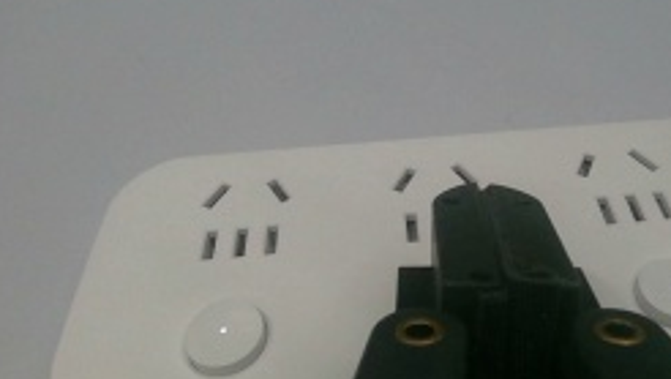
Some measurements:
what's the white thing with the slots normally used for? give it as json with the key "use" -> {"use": "plugging in electrical devices"}
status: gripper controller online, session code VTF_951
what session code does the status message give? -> VTF_951
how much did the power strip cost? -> can't tell from the photo
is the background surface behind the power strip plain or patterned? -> plain
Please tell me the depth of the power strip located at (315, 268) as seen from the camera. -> about 12.2 cm
